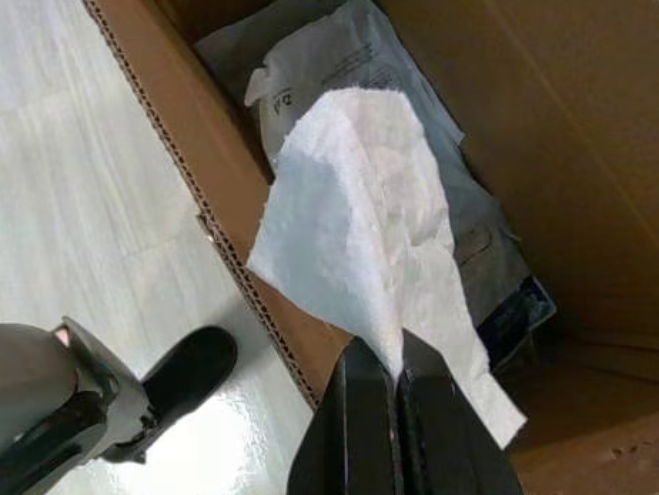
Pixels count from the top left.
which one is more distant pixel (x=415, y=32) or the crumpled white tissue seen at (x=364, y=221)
Pixel (x=415, y=32).

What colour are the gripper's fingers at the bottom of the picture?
Black

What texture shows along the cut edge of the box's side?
Wavy corrugated ridges

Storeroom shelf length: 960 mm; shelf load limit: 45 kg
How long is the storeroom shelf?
The storeroom shelf is 960 mm long.

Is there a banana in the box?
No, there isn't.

